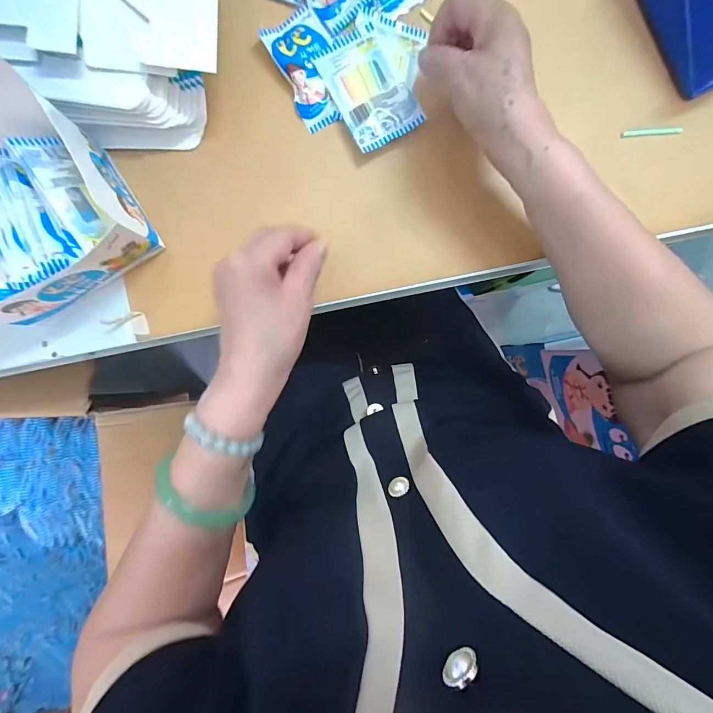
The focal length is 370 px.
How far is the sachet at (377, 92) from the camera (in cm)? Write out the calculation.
Opposite edges: (358, 25), (414, 129)
Physical size ≈ 10.9 cm
Size in pixels = √((414 − 358)² + (129 − 25)²) = 118 px
Distance from the camera = focal length × physical size ÷ size in pixels = 370 × 10.9 ÷ 118 = 34.2 cm
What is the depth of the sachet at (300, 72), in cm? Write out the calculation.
Opposite edges: (288, 17), (339, 121)
Physical size ≈ 10.7 cm
Size in pixels = √((339 − 288)² + (121 − 17)²) = 116 px
Distance from the camera = focal length × physical size ÷ size in pixels = 370 × 10.7 ÷ 116 = 34.1 cm
